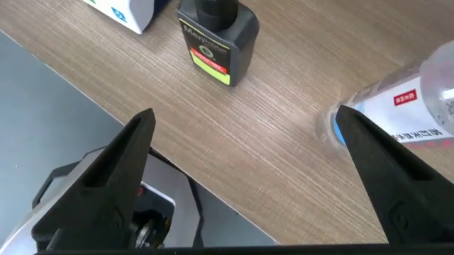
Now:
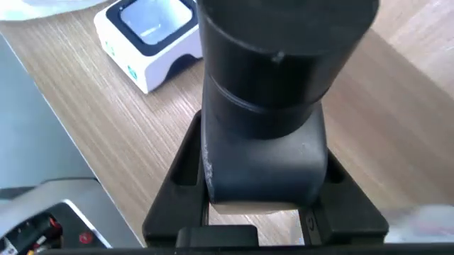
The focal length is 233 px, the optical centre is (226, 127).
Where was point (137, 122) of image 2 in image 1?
[142, 65]
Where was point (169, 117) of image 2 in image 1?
[171, 51]
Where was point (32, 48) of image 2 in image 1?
[13, 20]
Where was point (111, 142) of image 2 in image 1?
[124, 90]
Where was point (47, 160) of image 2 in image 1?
[80, 137]
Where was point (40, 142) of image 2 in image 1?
[66, 123]
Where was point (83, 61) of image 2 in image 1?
[68, 20]
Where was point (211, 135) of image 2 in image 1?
moved
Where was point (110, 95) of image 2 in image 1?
[106, 46]
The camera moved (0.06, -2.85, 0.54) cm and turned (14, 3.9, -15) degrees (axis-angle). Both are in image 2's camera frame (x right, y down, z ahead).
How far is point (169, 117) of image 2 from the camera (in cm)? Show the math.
Match in image 1: (171, 51)
Lens distortion: small
With the camera's turn undone = (171, 51) rotated by (-14, -3.9, 15) degrees = (171, 96)
Parallax in y = 96 - 117 = -21 px
Pixels from centre = 96 - 127 = -31 px
Depth = (focal length * move down - pixels from centre * move ahead) / parallax = (233 * (-2.85) - (-31) * 0.54) / (-21) = (-664.05 - (-16.74)) / (-21) = -647.31 / (-21) = 30.8 cm
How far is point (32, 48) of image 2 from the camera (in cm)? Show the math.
Match in image 1: (13, 20)
Lens distortion: small
With the camera's turn undone = (13, 20) rotated by (-14, -3.9, 15) degrees = (34, 29)
Parallax in y = 29 - 48 = -19 px
Pixels from centre = 29 - 127 = -98 px
Depth = (focal length * move down - pixels from centre * move ahead) / parallax = (233 * (-2.85) - (-98) * 0.54) / (-19) = (-664.05 - (-52.92)) / (-19) = -611.13 / (-19) = 32.2 cm
